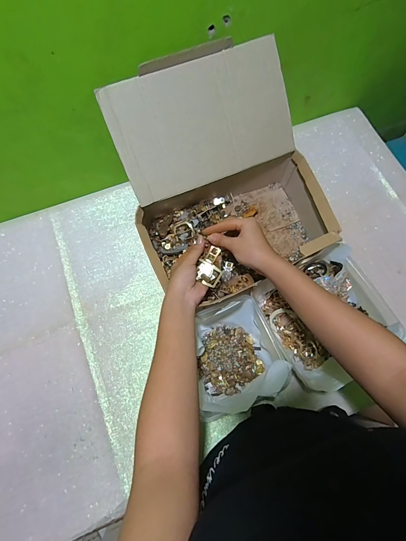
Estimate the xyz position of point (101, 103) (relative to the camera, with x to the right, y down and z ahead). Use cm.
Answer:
(-16.1, -26.4, 46.5)

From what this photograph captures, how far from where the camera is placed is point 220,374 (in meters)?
0.514

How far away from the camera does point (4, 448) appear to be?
1.629ft

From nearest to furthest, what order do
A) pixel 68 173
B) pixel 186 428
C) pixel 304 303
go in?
pixel 186 428, pixel 304 303, pixel 68 173

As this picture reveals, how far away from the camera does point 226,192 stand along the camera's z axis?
24.31 inches

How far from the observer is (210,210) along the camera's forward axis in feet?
2.019

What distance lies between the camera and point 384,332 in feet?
1.147

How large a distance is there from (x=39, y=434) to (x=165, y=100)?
1.991ft

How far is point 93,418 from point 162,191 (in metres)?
0.415

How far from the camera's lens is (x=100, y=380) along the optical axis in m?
0.529

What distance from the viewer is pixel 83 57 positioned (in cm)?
42.5

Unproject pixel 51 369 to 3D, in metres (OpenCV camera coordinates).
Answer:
(-0.280, 0.182, 0.541)

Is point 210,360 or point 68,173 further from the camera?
point 68,173

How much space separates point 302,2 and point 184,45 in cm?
21.4

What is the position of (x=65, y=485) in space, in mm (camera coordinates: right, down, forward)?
(-224, 351, 478)

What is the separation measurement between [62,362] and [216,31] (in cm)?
61.8

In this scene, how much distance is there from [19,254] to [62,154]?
23.2cm

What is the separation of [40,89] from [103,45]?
113mm

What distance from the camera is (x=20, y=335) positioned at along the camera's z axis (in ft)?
1.846

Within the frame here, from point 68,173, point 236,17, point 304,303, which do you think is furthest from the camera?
point 68,173

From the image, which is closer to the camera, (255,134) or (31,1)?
(31,1)

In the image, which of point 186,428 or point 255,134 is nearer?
point 186,428

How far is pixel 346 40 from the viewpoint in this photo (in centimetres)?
55.7
